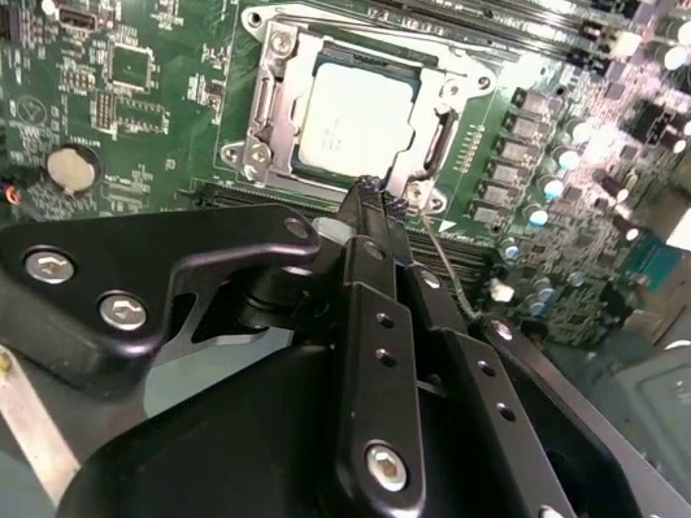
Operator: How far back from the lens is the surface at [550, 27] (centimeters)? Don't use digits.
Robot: Twenty centimetres
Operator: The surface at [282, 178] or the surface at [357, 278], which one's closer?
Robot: The surface at [357, 278]
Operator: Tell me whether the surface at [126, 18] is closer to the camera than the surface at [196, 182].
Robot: Yes
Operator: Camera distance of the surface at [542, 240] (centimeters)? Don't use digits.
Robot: Twenty-five centimetres
